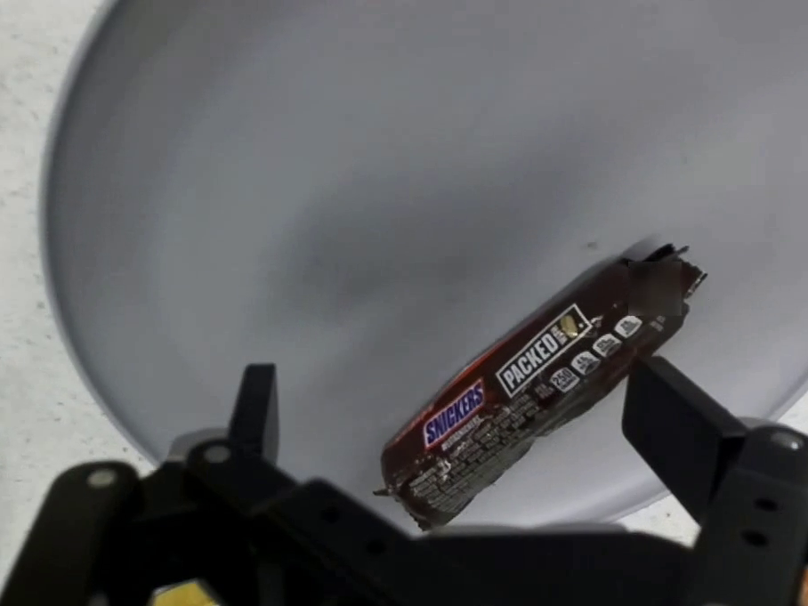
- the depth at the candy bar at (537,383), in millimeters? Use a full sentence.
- Measured from the camera, the candy bar at (537,383) is 216 millimeters away.
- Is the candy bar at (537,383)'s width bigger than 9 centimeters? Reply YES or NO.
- NO
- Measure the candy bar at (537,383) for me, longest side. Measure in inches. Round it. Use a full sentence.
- At its longest, the candy bar at (537,383) measures roughly 5 inches.
